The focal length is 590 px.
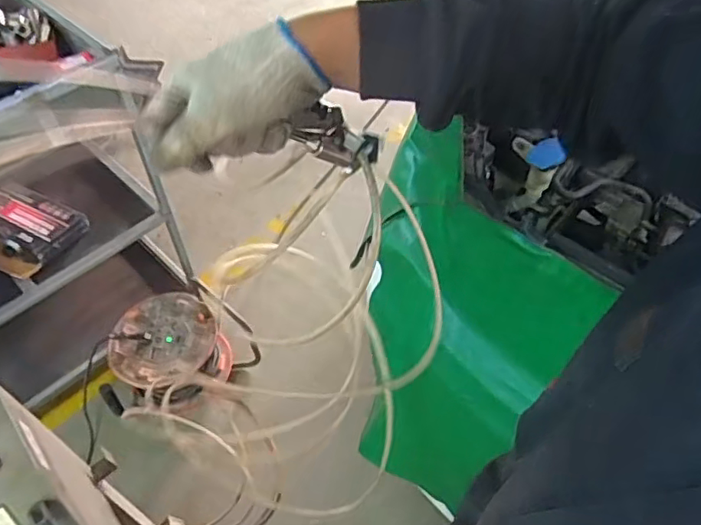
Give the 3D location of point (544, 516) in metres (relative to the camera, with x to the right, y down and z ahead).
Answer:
(0.112, 0.146, 0.337)

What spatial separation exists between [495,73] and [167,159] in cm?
25.1

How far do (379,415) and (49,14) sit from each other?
3.994ft

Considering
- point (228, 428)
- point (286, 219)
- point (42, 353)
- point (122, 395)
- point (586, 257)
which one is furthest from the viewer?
point (286, 219)

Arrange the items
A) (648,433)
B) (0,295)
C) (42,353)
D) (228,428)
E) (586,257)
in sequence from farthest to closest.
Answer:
(42,353)
(0,295)
(228,428)
(586,257)
(648,433)

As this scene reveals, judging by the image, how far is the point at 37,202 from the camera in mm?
1607

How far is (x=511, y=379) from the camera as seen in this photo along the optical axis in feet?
3.122

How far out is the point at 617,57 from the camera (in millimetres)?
389

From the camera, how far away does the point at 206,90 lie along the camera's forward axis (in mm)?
429

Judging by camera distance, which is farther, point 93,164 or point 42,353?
point 42,353

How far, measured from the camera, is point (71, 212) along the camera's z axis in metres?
1.643

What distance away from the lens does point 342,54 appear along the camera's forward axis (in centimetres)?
46.0

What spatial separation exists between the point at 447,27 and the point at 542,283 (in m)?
0.676

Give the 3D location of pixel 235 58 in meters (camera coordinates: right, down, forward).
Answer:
(-0.083, -0.148, 0.428)

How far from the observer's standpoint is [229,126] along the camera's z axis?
433 mm

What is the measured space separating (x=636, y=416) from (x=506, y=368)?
68.8 centimetres

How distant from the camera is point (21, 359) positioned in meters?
1.907

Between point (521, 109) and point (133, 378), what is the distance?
144.7 cm

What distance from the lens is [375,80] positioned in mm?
472

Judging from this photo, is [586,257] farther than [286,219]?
No

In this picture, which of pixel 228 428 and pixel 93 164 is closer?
pixel 228 428

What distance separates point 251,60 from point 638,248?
1000 millimetres

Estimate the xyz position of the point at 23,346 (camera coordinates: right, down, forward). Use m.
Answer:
(-1.049, 0.269, 1.909)
